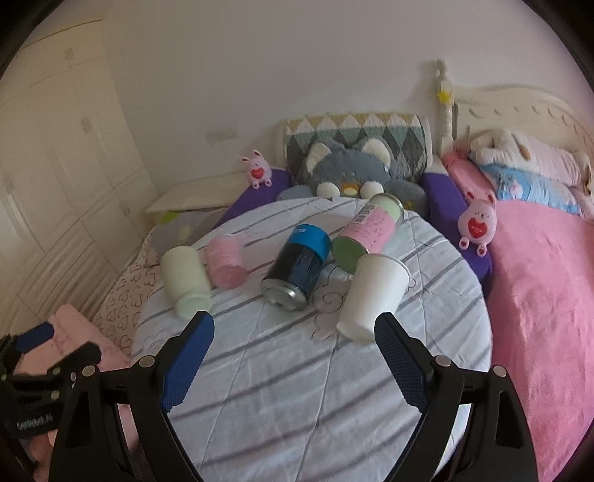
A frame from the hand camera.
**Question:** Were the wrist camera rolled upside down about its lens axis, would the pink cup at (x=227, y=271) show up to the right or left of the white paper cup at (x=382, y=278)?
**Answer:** right

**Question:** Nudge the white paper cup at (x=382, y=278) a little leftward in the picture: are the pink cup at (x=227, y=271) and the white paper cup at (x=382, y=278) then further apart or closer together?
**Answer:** closer together

